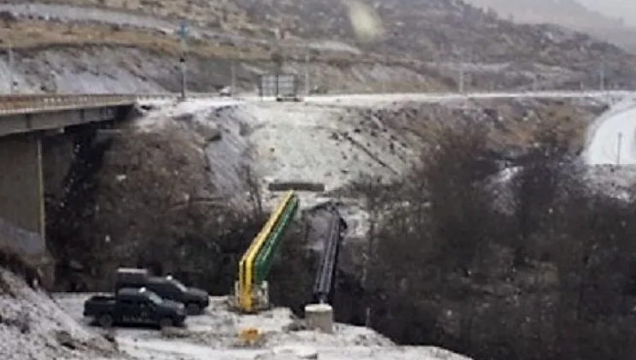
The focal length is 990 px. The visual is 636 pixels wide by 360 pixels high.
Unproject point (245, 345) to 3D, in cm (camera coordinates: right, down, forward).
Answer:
(-187, 428, 2535)

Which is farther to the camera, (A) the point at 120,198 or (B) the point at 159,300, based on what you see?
(A) the point at 120,198

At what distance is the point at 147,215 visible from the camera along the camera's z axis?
45.1 m

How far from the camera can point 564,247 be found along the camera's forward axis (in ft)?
147

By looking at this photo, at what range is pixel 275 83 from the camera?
234 ft

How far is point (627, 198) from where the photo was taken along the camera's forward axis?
169 feet

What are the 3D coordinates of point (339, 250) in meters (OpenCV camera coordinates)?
(0.93, 3.09, 43.24)

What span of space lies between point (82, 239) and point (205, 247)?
6115 millimetres

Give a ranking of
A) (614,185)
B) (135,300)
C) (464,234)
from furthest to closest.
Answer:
(614,185)
(464,234)
(135,300)

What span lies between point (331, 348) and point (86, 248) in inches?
858

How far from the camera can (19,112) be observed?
38.5 metres

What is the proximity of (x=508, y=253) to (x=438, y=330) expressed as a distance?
992cm

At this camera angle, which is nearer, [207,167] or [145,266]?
[145,266]

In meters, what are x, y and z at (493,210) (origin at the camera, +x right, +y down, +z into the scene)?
(8.63, 1.48, 48.93)

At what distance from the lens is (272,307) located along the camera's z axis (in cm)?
3346

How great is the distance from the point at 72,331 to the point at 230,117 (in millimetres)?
38091

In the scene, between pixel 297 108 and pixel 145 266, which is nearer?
pixel 145 266

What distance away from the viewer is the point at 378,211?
47833mm

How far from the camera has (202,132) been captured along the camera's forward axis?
178 ft

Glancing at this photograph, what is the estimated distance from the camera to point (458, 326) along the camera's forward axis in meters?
38.7

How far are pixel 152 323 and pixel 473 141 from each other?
40971mm

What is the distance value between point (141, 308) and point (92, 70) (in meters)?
45.6

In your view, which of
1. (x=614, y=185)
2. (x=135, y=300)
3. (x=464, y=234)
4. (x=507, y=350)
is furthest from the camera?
(x=614, y=185)
